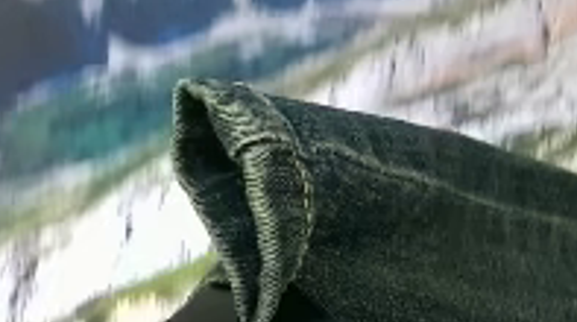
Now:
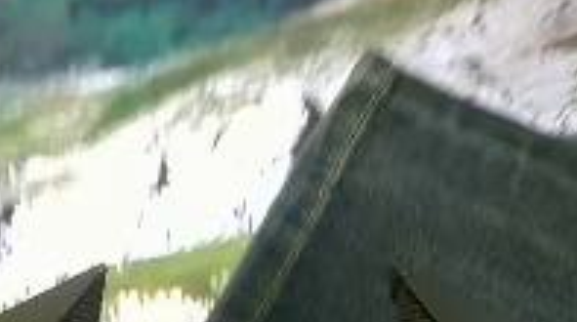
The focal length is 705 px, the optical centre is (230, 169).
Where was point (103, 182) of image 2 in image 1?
[88, 242]
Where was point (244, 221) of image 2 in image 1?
[184, 254]
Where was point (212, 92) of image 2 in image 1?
[156, 169]
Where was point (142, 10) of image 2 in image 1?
[97, 122]
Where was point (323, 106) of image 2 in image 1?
hidden
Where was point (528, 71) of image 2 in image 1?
hidden
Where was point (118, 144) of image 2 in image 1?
[95, 215]
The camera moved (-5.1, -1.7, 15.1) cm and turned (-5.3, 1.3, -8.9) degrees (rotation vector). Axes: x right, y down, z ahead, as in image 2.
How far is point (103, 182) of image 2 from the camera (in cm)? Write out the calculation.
In image 1: (88, 242)
Lens distortion: small
Corrected for the turn = (88, 242) rotated by (5.3, -1.3, 8.9) degrees = (67, 153)
Shift in x = 67 - 103 = -36 px
Pixels from centre = 67 - 230 = -163 px
Depth = (focal length * move right - pixels from centre * move ahead) / shift = (705 * (-5.1) - (-163) * 15.1) / (-36) = (-3595.5 - (-2461.3)) / (-36) = -1134.2 / (-36) = 31.5 cm
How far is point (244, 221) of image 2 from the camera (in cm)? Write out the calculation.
In image 1: (184, 254)
Lens distortion: small
Corrected for the turn = (184, 254) rotated by (5.3, -1.3, 8.9) degrees = (161, 179)
Shift in x = 161 - 244 = -83 px
Pixels from centre = 161 - 230 = -69 px
Depth = (focal length * move right - pixels from centre * move ahead) / shift = (705 * (-5.1) - (-69) * 15.1) / (-83) = (-3595.5 - (-1041.9)) / (-83) = -2553.6 / (-83) = 30.8 cm
